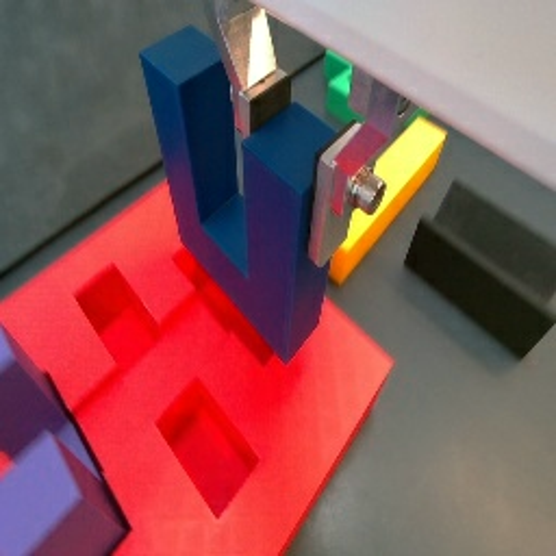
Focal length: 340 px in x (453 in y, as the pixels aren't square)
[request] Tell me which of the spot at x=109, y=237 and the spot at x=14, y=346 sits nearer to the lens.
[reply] The spot at x=14, y=346 sits closer.
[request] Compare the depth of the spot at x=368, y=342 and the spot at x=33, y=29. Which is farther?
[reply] The spot at x=33, y=29 is the more distant one.
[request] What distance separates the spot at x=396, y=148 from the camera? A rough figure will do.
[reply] Depth: 380 mm.
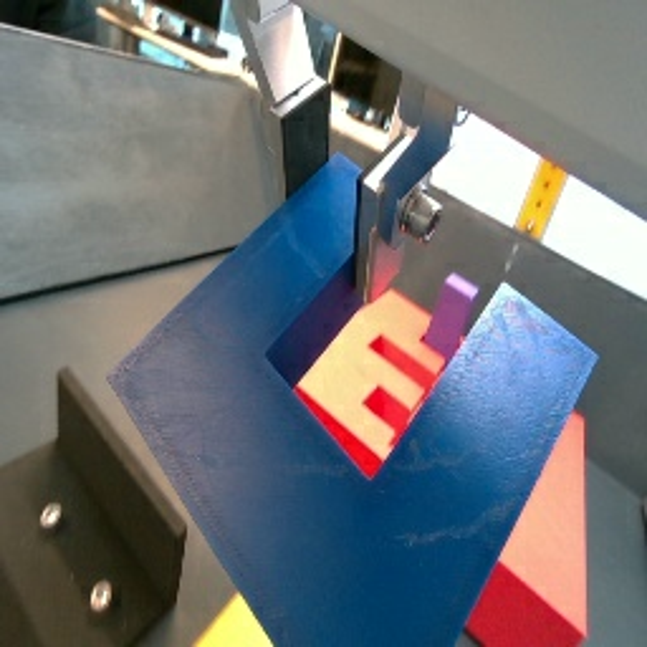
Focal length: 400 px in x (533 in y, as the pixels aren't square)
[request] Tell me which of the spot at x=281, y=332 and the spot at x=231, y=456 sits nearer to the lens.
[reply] The spot at x=231, y=456 sits closer.
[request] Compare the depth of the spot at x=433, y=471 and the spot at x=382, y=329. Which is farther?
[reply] The spot at x=382, y=329 is the more distant one.
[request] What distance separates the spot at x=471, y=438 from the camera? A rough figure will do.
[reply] Depth: 144 mm.
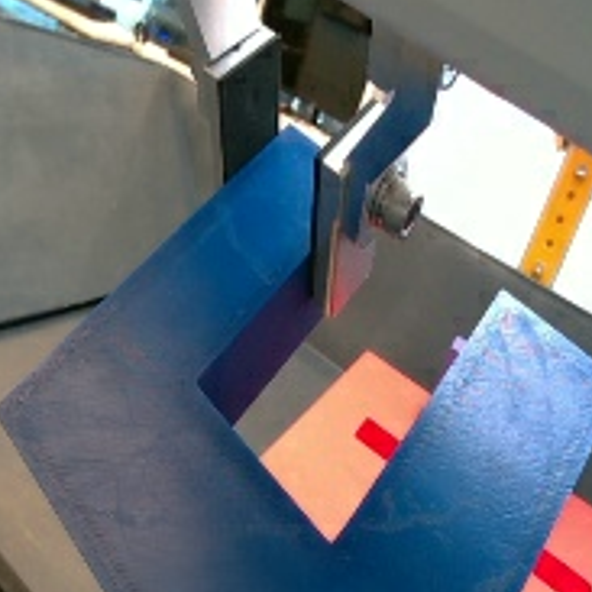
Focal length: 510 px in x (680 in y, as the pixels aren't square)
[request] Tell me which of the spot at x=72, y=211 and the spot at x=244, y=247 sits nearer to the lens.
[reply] The spot at x=244, y=247 sits closer.
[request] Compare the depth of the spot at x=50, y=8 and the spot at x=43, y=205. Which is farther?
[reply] The spot at x=50, y=8 is the more distant one.
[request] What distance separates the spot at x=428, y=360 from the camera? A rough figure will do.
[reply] Depth: 536 mm.
